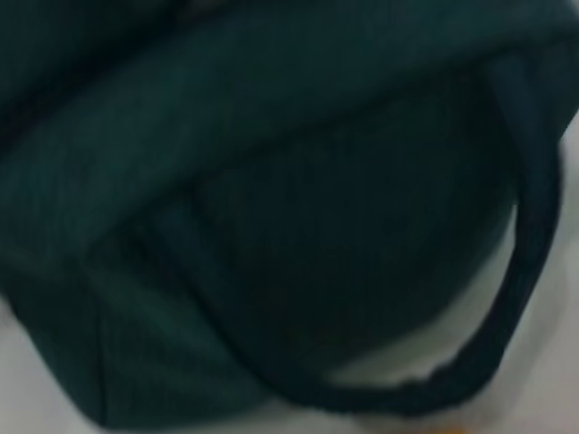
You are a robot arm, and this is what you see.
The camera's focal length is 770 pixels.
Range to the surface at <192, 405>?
Somewhere near 339 mm.
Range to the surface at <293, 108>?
Somewhere near 224 mm.
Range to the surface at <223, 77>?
Somewhere near 228 mm.
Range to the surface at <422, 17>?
Somewhere near 232 mm.
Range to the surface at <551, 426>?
Somewhere near 368 mm.
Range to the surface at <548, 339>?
Somewhere near 384 mm.
